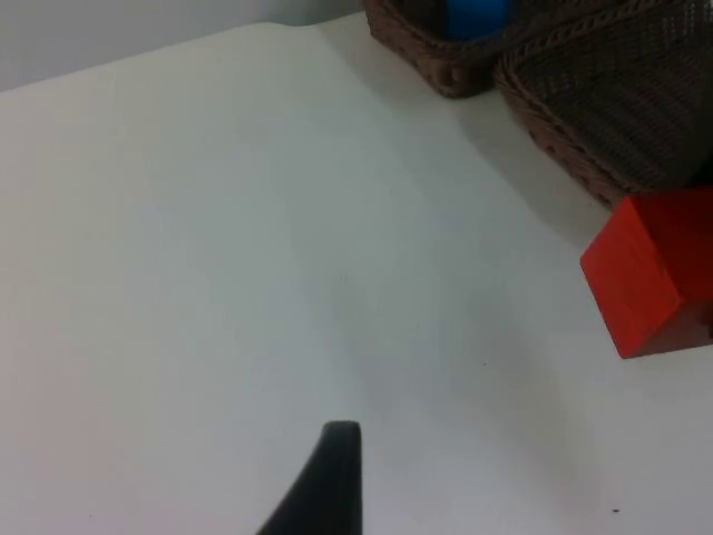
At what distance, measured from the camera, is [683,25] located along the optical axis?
59.5 cm

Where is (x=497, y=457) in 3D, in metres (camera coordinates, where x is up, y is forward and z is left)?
(-0.108, 0.419, -0.083)

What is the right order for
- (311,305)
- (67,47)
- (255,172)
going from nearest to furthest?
(311,305) → (255,172) → (67,47)

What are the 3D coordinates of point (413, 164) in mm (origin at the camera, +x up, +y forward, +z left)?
(96, 566, -44)

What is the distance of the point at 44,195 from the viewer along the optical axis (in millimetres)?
566

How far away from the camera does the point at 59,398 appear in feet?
1.498

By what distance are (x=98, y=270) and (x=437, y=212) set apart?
0.262 m

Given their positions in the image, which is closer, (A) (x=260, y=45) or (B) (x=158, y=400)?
(B) (x=158, y=400)

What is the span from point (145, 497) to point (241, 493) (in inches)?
2.28

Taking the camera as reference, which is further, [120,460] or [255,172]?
[255,172]

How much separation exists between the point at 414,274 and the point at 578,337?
12.1 cm

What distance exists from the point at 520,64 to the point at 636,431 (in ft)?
0.951

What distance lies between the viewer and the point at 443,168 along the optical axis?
0.561m

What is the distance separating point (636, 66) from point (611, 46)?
3.9 cm

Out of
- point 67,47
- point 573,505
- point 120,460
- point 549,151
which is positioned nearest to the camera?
point 573,505

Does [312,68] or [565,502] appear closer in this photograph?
[565,502]

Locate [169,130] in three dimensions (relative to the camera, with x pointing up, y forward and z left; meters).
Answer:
(0.131, 0.605, 0.168)

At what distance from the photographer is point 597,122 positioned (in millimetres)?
561

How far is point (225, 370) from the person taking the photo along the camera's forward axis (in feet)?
1.518

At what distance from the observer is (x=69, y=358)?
474 millimetres

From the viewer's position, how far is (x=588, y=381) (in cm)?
44.4

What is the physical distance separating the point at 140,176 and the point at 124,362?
17.8 centimetres

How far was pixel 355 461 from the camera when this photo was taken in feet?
0.325
